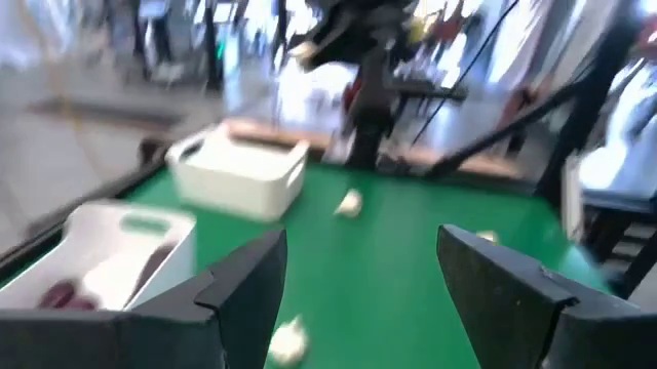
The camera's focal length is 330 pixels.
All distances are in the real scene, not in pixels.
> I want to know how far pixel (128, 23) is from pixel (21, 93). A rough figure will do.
Around 1.4 m.
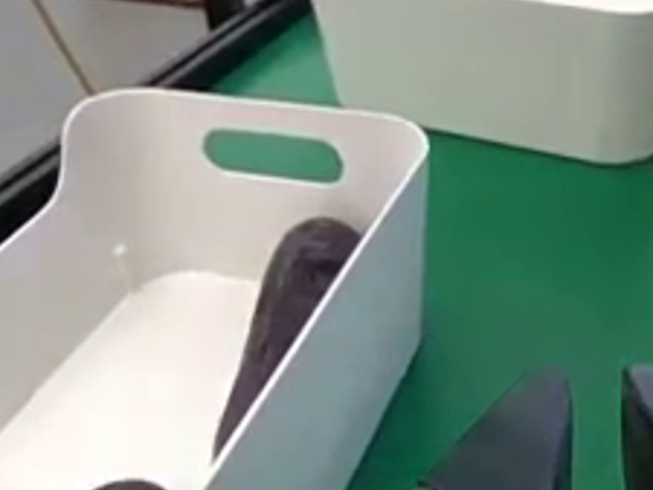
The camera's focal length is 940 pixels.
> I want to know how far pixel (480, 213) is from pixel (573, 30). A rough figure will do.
Around 0.1 m.
